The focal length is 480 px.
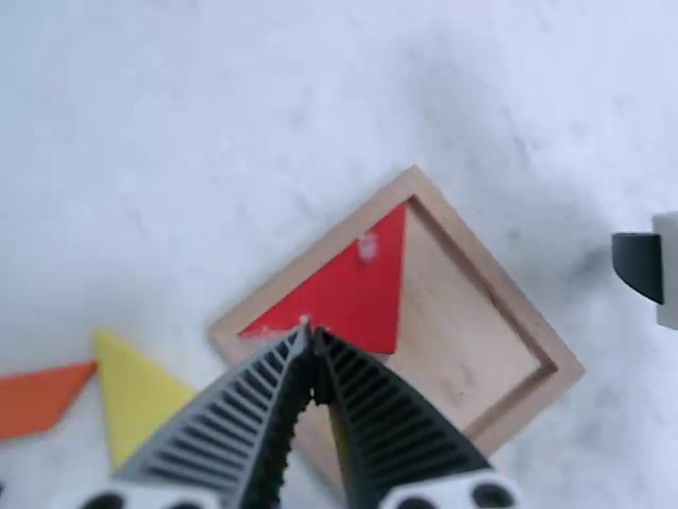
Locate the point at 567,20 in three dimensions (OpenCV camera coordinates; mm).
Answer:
(106, -109, 224)

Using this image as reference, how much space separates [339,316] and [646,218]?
15.1cm

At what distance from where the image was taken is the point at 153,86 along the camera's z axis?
209mm

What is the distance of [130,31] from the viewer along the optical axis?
0.209 m

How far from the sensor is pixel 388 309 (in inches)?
8.13

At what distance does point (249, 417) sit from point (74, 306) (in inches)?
5.65

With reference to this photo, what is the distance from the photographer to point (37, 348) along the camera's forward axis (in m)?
0.201

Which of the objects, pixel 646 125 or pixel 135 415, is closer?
pixel 135 415

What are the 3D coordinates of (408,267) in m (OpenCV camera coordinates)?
(0.030, 0.006, 0.210)

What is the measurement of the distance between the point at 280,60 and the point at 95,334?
5.60 inches

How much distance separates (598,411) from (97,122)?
256 mm

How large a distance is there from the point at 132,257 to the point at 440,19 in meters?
0.174

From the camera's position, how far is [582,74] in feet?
0.735

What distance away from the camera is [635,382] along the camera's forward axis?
0.723 ft

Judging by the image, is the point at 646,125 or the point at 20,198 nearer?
the point at 20,198

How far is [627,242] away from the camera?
0.179 meters

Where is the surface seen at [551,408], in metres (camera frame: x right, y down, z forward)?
(0.096, 0.070, 0.217)

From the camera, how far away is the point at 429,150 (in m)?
0.218

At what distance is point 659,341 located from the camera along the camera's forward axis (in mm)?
222

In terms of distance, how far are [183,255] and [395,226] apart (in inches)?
3.65
